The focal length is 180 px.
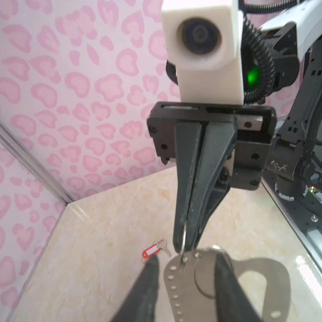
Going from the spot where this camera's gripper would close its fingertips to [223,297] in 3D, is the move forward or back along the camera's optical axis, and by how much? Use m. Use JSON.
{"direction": "back", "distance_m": 0.027}

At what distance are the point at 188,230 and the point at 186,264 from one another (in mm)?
18

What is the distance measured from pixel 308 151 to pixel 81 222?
27.15 inches

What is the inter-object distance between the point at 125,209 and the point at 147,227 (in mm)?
126

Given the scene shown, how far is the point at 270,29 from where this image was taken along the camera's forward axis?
0.223 meters

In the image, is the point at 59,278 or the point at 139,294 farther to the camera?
the point at 59,278

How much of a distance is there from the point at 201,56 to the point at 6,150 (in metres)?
0.774

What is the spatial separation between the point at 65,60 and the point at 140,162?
392 mm

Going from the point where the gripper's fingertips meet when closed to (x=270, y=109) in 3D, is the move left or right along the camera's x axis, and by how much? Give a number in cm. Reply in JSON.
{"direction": "right", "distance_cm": 7.2}

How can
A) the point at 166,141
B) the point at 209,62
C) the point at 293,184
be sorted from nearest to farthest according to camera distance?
the point at 209,62, the point at 166,141, the point at 293,184

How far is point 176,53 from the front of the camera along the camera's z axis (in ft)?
0.315

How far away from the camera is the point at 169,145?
163 mm

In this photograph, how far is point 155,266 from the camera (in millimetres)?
89

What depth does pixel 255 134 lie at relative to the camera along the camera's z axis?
0.138 meters

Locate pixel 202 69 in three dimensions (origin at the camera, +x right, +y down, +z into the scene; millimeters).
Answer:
(23, -48, 98)

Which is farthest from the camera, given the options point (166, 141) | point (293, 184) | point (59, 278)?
point (59, 278)

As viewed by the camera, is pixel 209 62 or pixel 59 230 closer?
pixel 209 62

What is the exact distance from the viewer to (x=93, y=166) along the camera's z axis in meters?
0.761

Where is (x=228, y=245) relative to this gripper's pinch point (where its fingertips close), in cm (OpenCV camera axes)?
(14.3, 12.8, 30.1)

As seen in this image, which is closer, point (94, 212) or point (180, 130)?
point (180, 130)

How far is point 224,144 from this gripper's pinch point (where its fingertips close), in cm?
7.3

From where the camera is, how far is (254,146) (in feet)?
0.449

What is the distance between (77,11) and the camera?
1.661 ft

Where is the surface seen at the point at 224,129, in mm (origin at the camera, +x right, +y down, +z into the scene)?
(45, -21, 122)

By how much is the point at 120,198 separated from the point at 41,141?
13.05 inches

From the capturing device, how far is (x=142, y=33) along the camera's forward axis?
0.531 m

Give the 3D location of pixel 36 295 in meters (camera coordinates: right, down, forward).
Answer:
(-0.317, 0.326, 0.516)
